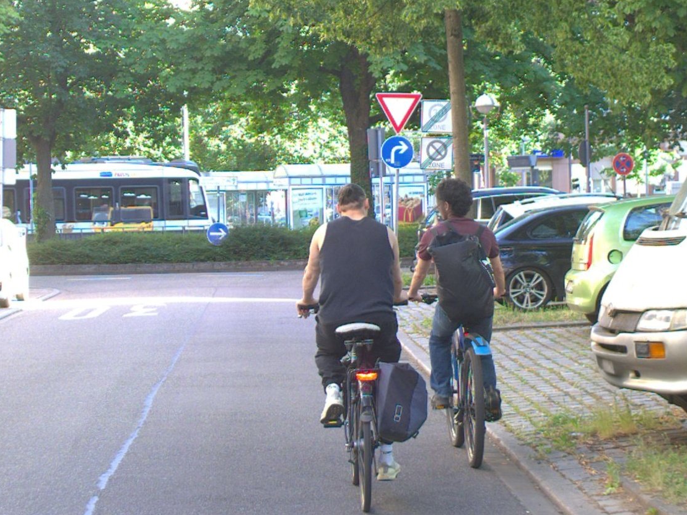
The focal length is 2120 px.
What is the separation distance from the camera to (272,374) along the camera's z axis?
66.1 ft

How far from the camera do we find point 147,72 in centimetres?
5568

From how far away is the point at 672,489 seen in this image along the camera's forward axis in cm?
1099

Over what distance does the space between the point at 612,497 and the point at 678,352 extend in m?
1.27

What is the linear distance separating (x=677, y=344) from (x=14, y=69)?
48062mm

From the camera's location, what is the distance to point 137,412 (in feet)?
54.1

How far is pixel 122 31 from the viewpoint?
180 feet

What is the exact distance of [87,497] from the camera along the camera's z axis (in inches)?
465

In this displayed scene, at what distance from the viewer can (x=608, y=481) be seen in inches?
474

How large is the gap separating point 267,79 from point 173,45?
102 inches

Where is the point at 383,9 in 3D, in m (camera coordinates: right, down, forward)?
(0.53, -3.26, 28.11)

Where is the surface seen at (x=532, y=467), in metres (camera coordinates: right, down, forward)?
(1.18, 1.30, 13.29)

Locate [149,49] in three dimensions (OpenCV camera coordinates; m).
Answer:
(-5.11, -5.47, 55.89)

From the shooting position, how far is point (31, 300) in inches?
1393

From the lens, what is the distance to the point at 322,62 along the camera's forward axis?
2212 inches
